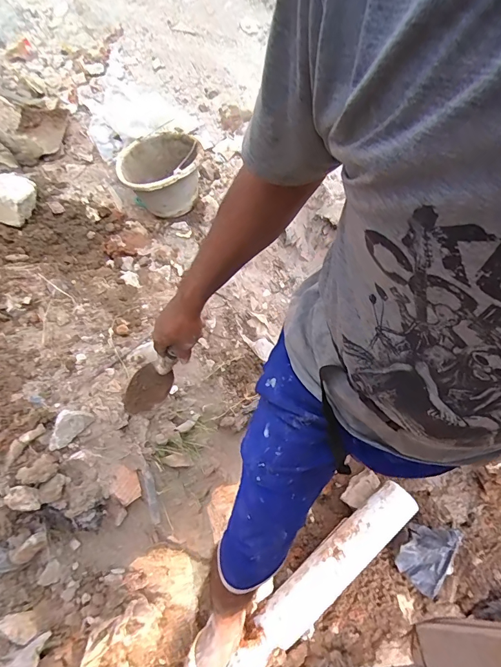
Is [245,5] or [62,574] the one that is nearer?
[62,574]

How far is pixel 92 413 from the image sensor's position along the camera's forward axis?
2.660 feet

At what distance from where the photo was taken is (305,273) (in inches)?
53.25

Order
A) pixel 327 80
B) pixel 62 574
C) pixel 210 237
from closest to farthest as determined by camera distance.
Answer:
pixel 327 80 → pixel 210 237 → pixel 62 574

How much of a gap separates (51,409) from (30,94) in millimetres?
1073

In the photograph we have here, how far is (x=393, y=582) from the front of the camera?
114.4cm

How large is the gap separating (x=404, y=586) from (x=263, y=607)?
0.453 m

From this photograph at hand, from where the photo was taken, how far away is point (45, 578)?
0.801 m

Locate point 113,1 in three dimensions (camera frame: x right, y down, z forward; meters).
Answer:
(-0.585, -1.415, 1.614)

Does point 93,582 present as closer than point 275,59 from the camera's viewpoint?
No

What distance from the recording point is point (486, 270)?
0.202 meters

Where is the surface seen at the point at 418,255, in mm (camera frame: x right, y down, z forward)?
(102, -47, 229)

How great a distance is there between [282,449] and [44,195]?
3.363 feet

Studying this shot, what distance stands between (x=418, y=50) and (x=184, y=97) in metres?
1.487

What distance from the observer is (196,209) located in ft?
3.835

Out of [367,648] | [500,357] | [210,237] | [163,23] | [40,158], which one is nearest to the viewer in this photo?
[500,357]

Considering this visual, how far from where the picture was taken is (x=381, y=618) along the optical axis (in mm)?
1076

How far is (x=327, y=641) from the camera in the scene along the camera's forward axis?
102.7 centimetres

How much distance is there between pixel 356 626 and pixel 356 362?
3.427ft

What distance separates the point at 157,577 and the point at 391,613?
686 mm

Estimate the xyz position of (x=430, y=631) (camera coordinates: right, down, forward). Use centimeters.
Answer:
(27.4, 45.5, 57.8)

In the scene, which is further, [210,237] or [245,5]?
[245,5]

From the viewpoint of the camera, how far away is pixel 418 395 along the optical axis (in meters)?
0.353
